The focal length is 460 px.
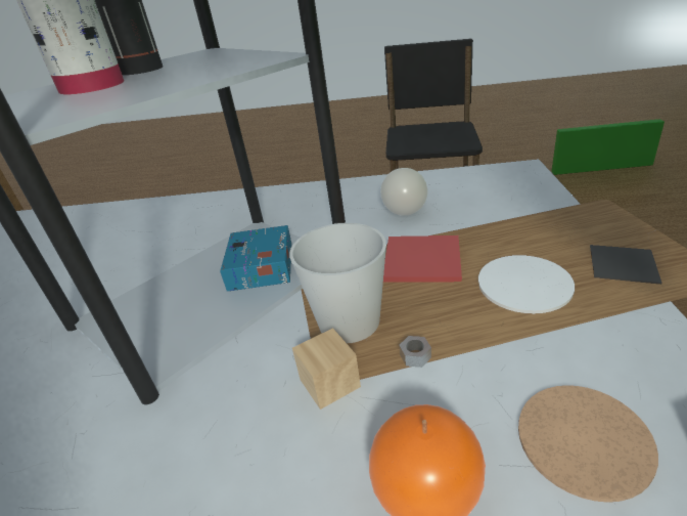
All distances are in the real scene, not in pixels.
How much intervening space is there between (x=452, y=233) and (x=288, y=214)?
0.251 meters

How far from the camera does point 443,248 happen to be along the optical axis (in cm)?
55.6

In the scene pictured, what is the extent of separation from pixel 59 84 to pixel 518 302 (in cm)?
46.2

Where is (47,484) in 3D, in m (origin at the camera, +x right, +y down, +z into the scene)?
(-0.226, 0.174, 0.366)

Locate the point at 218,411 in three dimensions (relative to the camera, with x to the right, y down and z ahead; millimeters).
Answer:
(-107, 132, 402)

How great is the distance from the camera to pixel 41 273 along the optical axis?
19.02 inches

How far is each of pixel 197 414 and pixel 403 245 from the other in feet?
0.997

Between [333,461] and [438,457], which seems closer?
[438,457]

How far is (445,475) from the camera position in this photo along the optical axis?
0.856 ft

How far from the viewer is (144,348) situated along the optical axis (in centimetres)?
47.3

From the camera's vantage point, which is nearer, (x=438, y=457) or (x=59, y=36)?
(x=438, y=457)

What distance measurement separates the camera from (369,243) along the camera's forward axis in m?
0.454

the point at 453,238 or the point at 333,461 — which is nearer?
the point at 333,461

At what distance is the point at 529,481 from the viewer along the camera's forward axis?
311mm

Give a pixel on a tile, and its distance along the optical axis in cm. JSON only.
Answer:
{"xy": [422, 259], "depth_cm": 54.1}

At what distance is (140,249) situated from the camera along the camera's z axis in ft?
2.175

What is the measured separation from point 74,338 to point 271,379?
0.797 ft

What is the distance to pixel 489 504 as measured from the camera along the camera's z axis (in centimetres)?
30.3

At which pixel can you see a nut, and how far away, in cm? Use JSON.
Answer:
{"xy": [417, 356], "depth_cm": 40.4}

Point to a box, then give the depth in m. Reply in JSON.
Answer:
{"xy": [257, 258], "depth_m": 0.532}
